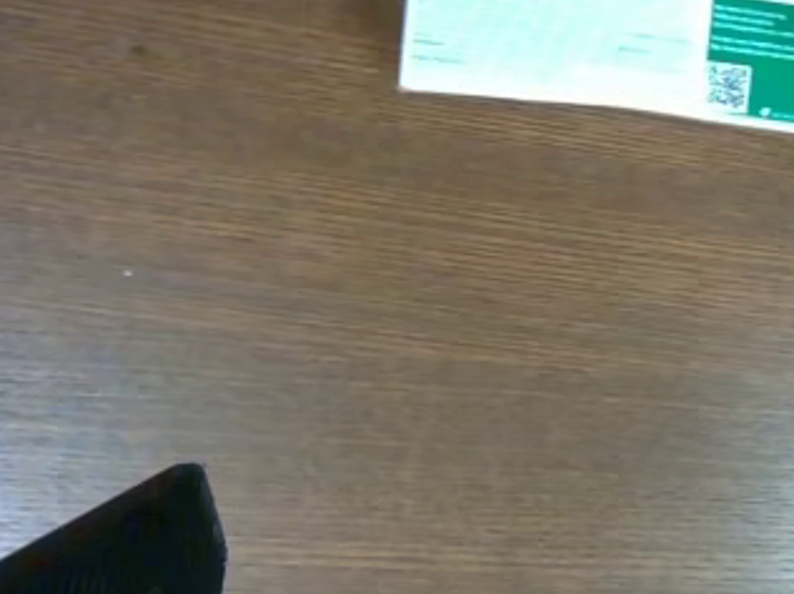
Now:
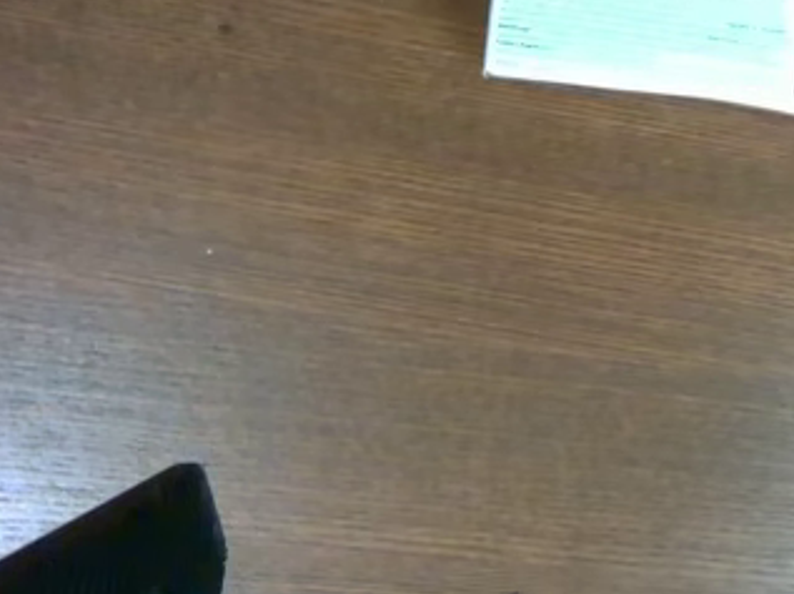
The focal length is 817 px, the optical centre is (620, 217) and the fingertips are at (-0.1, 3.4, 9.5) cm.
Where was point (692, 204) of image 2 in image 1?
[612, 210]
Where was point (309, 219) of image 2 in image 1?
[230, 237]
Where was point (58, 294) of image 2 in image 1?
out of view
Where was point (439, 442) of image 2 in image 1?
[370, 454]
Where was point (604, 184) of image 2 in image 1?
[525, 193]
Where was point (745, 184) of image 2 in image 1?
[661, 189]
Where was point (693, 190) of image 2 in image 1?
[612, 197]
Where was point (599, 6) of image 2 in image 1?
[512, 20]
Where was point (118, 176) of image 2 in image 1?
[30, 200]
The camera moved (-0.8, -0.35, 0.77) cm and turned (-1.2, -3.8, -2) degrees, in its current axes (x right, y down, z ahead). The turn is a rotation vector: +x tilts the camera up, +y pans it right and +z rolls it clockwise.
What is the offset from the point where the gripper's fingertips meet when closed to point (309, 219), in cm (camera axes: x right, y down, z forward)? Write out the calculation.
Match in image 1: (230, 237)
Lens distortion: small, but the shift is too small to rely on once the turn is undone
Depth by eye ≈ 24.7 cm
Right of the camera = (x - centre x) · depth / focal length = (309 - 620) · 24.7 / 817 = -9.4 cm
Down from the camera = (y - centre y) · depth / focal length = (219 - 217) · 24.7 / 817 = 0.1 cm
Offset = (right, down, depth) - fingertips = (-9.4, 0.1, 24.7) - (-0.1, 3.4, 9.5) = (-9.3, -3.3, 15.2) cm
Would the fingertips close on that exact spot? no
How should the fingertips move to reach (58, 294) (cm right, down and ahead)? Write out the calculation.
Match in image 1: out of view, so can't triangulate
Depth by eye ≈ 24.2 cm
Right of the camera ≈ -16.9 cm
Down from the camera ≈ 2.3 cm
Offset = (right, down, depth) - fingertips = (-16.9, 2.3, 24.2) - (-0.1, 3.4, 9.5) = (-16.8, -1.1, 14.7) cm
Would the fingertips close on that exact spot? no
